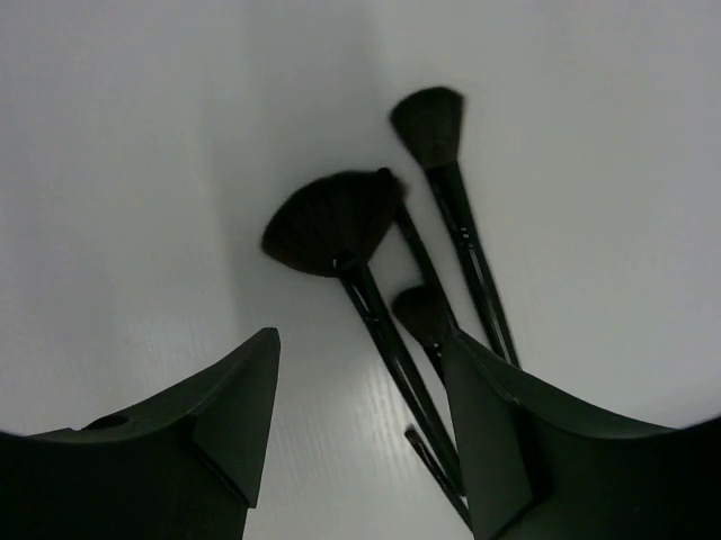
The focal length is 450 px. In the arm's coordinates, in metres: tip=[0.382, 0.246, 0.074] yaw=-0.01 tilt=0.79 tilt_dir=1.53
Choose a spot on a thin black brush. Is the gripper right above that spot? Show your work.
Thin black brush: pixel (426, 120)
Spot straight below the gripper: (357, 305)
Offset right in the image ≈ 0.036 m
Offset up in the image ≈ 0.093 m
Image right, in the arm's axes = (cos(yaw), sin(yaw)) = (cos(-0.01), sin(-0.01)) = (1.000, -0.010)
Image up, in the arm's axes = (-sin(yaw), cos(yaw)) = (0.010, 1.000)
Move = offset right × image right + offset up × image up = 0.036 × (1.000, -0.010) + 0.093 × (0.010, 1.000) = (0.037, 0.093) m
New position = tip + move = (0.382, 0.246) + (0.037, 0.093) = (0.419, 0.339) m
Distance to move = √(0.037² + 0.093²) = 0.100 m
Lined up (within 0.02 m)? 0.100 ≥ 0.02, so no
